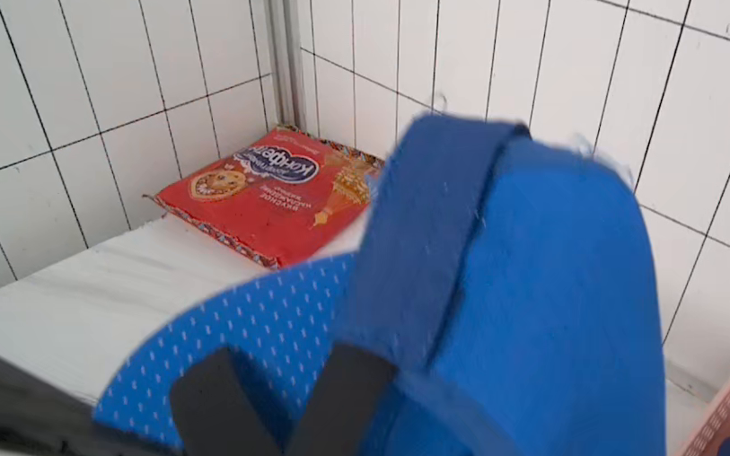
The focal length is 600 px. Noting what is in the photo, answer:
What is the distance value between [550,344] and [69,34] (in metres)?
0.70

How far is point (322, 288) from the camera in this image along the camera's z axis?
16.7 centimetres

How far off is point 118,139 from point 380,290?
0.71 m

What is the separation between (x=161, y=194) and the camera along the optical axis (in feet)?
2.60

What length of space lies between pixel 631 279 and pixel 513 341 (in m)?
0.03

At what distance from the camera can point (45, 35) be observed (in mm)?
699

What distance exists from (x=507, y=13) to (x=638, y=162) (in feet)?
0.63

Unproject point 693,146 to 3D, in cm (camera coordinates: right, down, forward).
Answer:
(29.5, -6.8, 50.9)

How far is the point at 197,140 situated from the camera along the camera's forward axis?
2.842ft

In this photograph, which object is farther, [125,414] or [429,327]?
[125,414]

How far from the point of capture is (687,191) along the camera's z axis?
0.53 metres

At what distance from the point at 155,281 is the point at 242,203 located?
0.13 m

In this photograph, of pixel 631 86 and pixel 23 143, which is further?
pixel 23 143

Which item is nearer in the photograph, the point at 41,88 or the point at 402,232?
the point at 402,232

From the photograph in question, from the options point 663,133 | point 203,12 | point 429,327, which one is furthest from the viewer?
point 203,12

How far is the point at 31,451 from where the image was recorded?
6.16 inches

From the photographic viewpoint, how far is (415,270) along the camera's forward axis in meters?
0.15

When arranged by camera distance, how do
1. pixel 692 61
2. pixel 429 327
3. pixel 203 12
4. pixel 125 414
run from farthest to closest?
pixel 203 12, pixel 692 61, pixel 125 414, pixel 429 327

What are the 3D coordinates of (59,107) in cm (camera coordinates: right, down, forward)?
(-32.2, -11.7, 73.2)

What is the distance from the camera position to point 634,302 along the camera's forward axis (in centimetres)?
14.1

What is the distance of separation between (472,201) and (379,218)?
0.03 meters

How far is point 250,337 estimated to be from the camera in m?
0.17

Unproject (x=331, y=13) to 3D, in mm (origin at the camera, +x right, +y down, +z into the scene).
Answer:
(-34, -250, 810)
